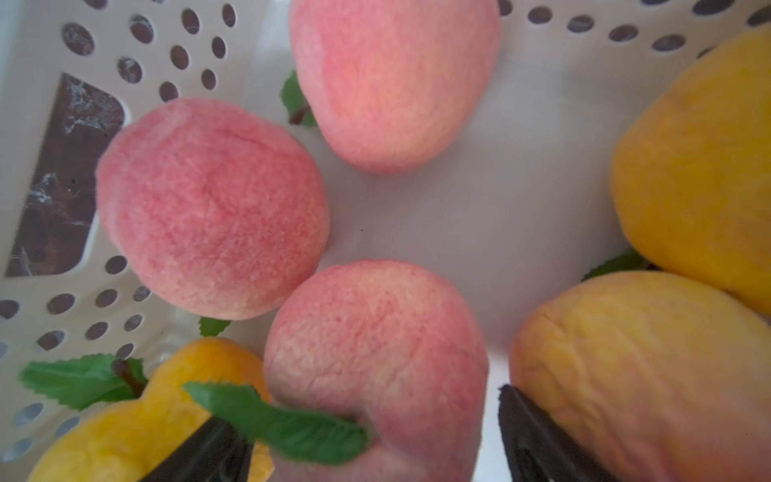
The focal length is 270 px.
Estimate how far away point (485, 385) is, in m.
0.071
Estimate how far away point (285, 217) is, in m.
0.085
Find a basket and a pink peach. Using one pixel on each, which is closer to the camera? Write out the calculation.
Basket: at (502, 216), depth ≈ 12.0 cm
Pink peach: at (394, 61), depth ≈ 7.2 cm
Compare the depths: 7.2 < 12.0
Closer: pink peach
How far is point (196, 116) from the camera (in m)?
0.080
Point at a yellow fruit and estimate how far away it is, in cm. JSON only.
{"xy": [692, 159], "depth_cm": 6.6}
